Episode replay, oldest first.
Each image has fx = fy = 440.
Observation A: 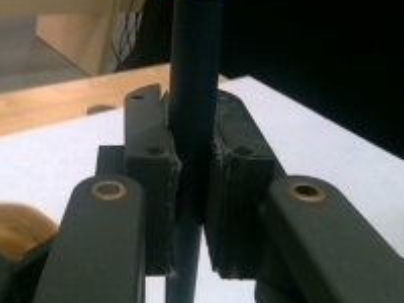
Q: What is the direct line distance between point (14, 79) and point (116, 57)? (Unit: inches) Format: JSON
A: {"value_in": 18.4}
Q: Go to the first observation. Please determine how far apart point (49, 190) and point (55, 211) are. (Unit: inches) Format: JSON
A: {"value_in": 0.9}
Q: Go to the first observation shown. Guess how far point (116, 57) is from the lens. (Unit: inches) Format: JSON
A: {"value_in": 77.7}
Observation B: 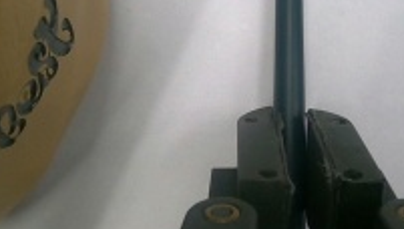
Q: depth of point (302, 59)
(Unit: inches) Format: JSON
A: {"value_in": 4.3}
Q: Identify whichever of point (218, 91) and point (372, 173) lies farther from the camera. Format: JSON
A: {"value": "point (218, 91)"}
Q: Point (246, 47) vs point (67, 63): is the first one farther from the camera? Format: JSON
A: {"value": true}
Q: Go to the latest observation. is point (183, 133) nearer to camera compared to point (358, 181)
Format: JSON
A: {"value": false}
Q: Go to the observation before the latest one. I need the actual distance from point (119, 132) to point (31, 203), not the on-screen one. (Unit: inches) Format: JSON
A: {"value_in": 5.2}
